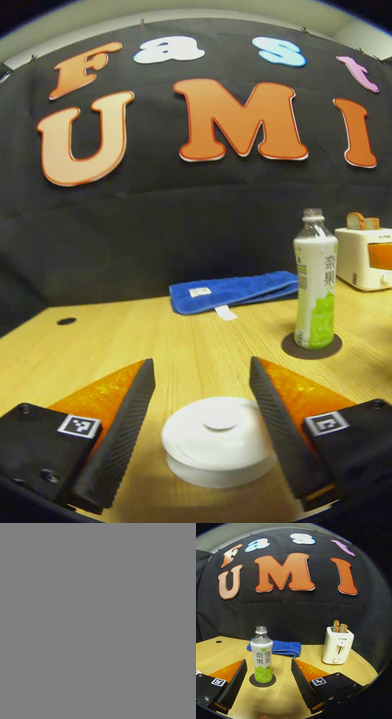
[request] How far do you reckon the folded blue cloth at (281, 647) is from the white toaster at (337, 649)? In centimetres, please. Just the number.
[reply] 28.4
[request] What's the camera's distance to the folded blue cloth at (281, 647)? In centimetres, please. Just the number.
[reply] 44.0
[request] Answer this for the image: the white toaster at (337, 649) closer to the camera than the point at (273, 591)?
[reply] Yes
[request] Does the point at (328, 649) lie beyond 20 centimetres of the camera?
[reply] Yes
